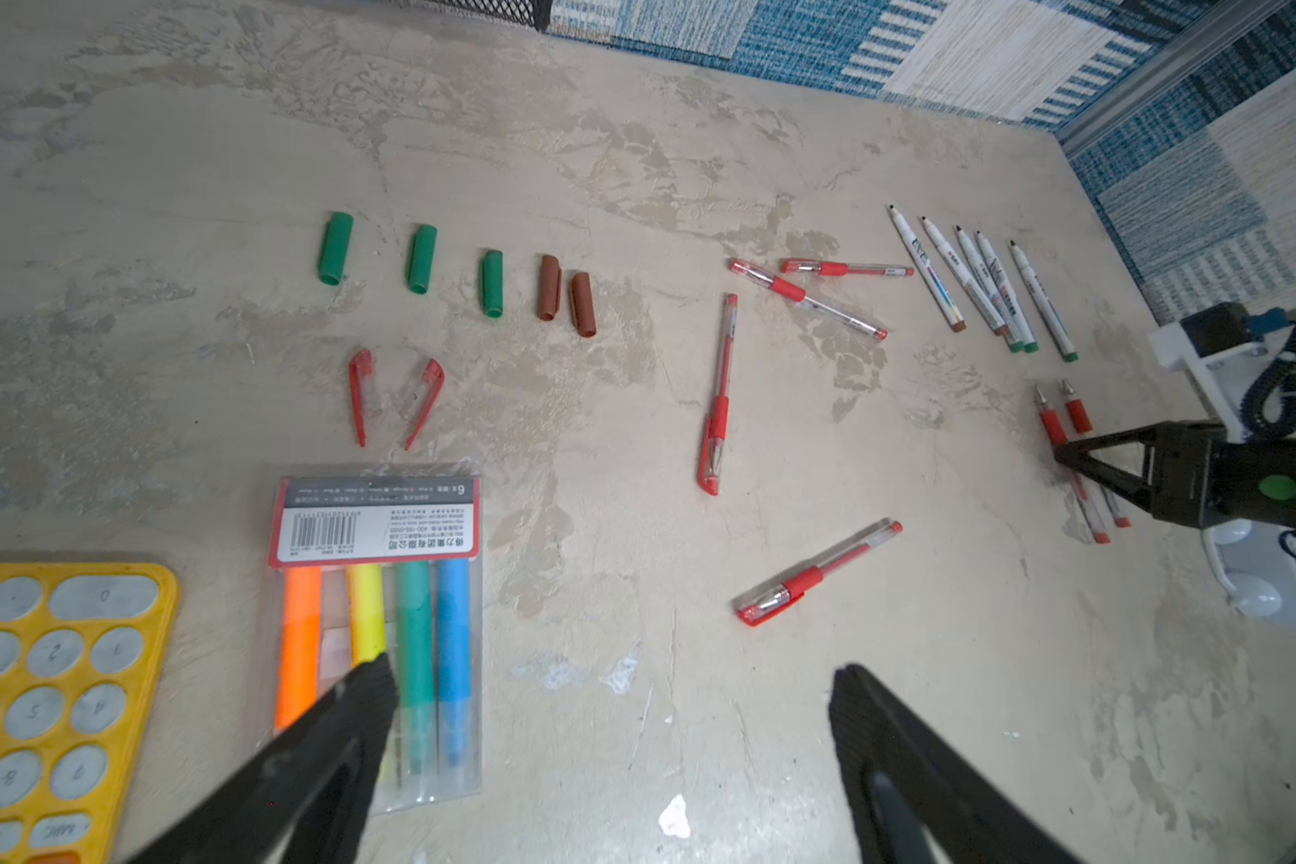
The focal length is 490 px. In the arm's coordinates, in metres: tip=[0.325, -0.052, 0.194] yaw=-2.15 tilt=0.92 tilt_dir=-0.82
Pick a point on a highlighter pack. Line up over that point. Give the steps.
Highlighter pack: pixel (379, 521)
Where the gripper would land: (512, 665)
Offset right in the picture ≈ -0.070 m
Offset up in the picture ≈ 0.059 m
Picture right, in the arm's axes = (cos(yaw), sin(yaw)) = (cos(-2.15), sin(-2.15)) = (-0.547, -0.837)
Picture up, in the arm's axes = (-sin(yaw), cos(yaw)) = (0.837, -0.547)
Move = offset right × picture right + offset up × picture up = -0.070 × (-0.547, -0.837) + 0.059 × (0.837, -0.547) = (0.088, 0.026) m
Target = tip + move = (0.325, -0.052) + (0.088, 0.026) = (0.413, -0.026) m
Distance to move = √(0.088² + 0.026²) = 0.092 m
Lined up to begin with (within 0.02 m)? 0.092 ≥ 0.02, so no
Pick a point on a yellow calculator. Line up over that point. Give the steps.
Yellow calculator: pixel (54, 671)
Where the gripper would land: (512, 665)
Offset right in the picture ≈ -0.177 m
Offset up in the picture ≈ -0.001 m
Picture right, in the arm's axes = (cos(yaw), sin(yaw)) = (cos(-2.15), sin(-2.15)) = (-0.547, -0.837)
Picture up, in the arm's axes = (-sin(yaw), cos(yaw)) = (0.837, -0.547)
Move = offset right × picture right + offset up × picture up = -0.177 × (-0.547, -0.837) + (-0.001) × (0.837, -0.547) = (0.096, 0.149) m
Target = tip + move = (0.325, -0.052) + (0.096, 0.149) = (0.421, 0.097) m
Distance to move = √(0.096² + 0.149²) = 0.177 m
Lined up to begin with (within 0.02 m)? 0.177 ≥ 0.02, so no
